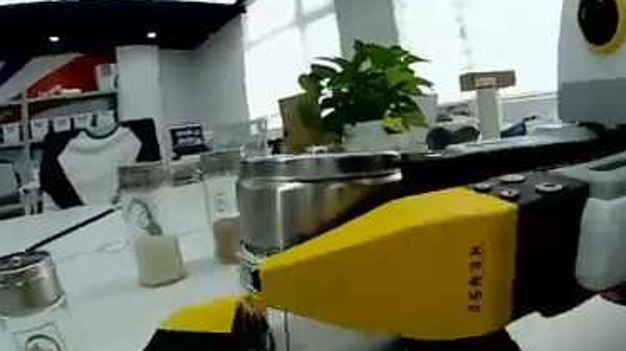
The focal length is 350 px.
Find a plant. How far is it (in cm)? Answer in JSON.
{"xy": [361, 84], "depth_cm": 97.0}
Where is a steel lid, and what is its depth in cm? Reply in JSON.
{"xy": [318, 192], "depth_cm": 7.4}
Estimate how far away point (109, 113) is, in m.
4.30
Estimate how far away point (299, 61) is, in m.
3.70
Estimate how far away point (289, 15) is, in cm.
374.8
